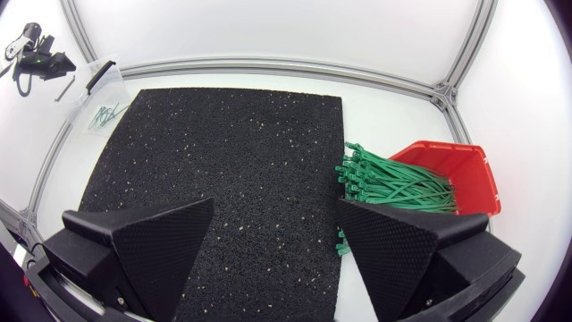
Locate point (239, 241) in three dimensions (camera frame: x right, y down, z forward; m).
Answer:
(-0.060, 0.145, 0.298)

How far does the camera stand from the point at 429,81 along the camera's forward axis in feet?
1.577

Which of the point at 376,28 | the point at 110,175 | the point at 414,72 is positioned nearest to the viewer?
the point at 110,175

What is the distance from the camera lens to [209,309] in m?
0.232

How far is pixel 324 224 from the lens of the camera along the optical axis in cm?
31.0

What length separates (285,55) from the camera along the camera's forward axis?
0.528m

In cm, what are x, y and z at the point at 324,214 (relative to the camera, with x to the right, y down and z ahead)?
(7.8, 10.5, 32.0)

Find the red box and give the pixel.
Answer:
[460, 174]

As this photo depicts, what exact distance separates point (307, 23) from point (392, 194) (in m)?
0.434

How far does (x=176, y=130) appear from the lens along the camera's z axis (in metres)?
0.426

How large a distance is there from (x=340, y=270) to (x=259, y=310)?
0.139m

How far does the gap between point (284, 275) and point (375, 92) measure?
0.499 m

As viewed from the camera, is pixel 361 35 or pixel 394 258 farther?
pixel 361 35

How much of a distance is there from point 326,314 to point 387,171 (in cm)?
23.9

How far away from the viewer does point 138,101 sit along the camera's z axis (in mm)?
495

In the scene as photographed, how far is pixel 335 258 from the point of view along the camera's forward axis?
278 millimetres

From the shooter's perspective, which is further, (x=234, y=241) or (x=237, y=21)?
(x=237, y=21)

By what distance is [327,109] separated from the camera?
17.56 inches
